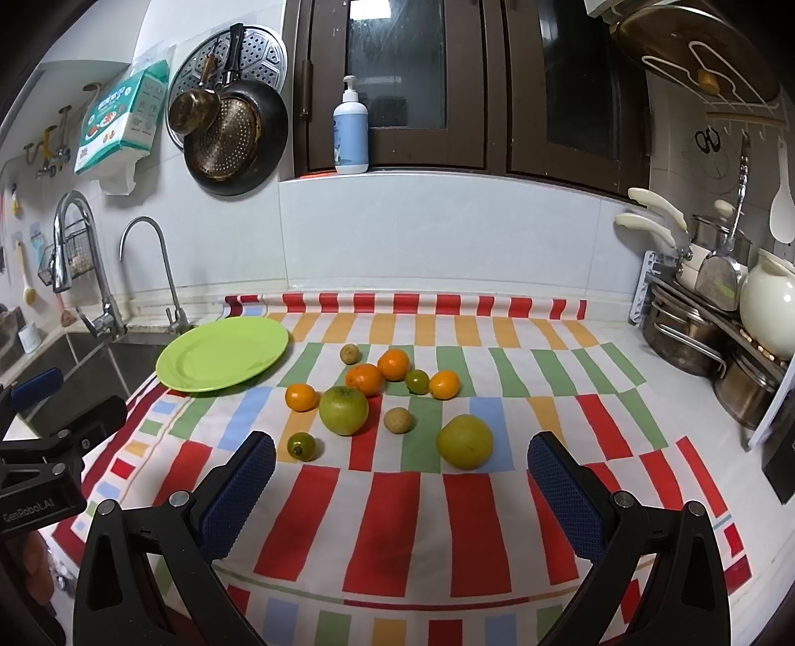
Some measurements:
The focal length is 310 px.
Once the picture is rotated 180 degrees, which would have the larger top-origin y pixel value, the pump bottle @ (351, 129) or the yellow-green apple @ (463, 443)?
The pump bottle.
At a constant speed, which of the pump bottle @ (351, 129) or the large green apple @ (344, 410) would the camera reach sooner if heading straight for it?
The large green apple.
Were both items moved onto the same ray from the camera without changing their distances, which would be the occluded one, the large green apple @ (344, 410) or the pump bottle @ (351, 129)?
The pump bottle.
